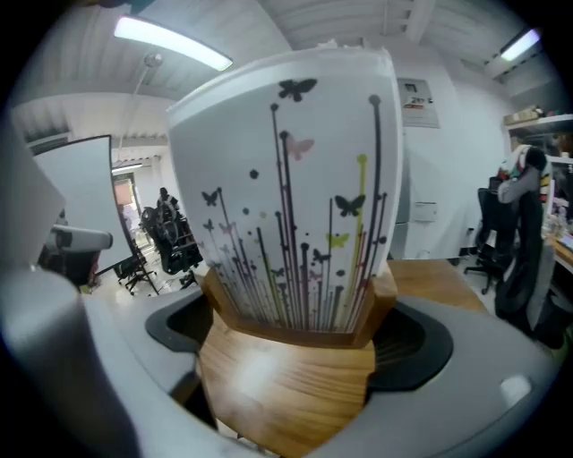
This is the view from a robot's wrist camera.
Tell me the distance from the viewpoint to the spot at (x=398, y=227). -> 96.7 cm
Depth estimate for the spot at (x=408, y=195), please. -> 86.9 cm
